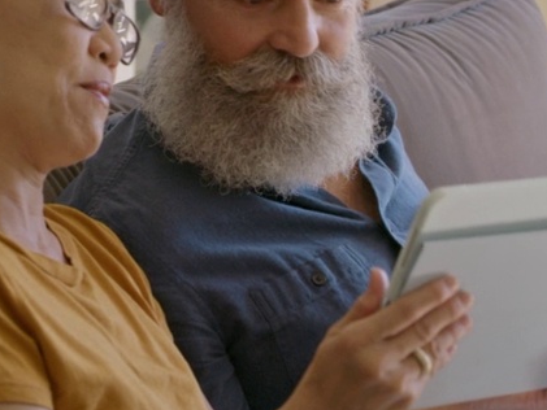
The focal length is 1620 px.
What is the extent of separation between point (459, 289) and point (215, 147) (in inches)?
21.8

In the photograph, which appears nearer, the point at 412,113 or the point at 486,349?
the point at 486,349

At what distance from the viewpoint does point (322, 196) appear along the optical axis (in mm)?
1746

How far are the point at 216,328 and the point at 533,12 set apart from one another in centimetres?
114

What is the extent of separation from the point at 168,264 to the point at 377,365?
0.50 metres

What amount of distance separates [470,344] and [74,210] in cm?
47

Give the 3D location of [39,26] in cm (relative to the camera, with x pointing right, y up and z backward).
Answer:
(-19, 15, -133)

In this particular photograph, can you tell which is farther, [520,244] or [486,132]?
[486,132]

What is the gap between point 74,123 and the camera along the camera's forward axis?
135cm

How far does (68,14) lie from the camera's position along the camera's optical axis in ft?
4.40

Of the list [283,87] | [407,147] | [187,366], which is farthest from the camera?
[407,147]

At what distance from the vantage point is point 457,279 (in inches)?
45.5

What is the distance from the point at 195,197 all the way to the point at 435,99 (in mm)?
637

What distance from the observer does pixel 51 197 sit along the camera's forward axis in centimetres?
164

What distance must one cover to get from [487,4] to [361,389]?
146 centimetres

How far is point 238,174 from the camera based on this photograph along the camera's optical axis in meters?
1.66

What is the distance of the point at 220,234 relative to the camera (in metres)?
1.63

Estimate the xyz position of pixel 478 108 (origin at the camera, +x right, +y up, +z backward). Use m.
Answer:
(0.29, 0.14, -2.27)

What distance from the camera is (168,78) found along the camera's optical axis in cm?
173

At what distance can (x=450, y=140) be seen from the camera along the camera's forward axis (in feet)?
7.15

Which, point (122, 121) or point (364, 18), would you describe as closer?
point (122, 121)

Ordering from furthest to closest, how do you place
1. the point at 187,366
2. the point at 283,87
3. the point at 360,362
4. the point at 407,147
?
the point at 407,147 → the point at 283,87 → the point at 187,366 → the point at 360,362

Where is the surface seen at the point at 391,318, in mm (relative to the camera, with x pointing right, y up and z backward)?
(82, -79, -1123)
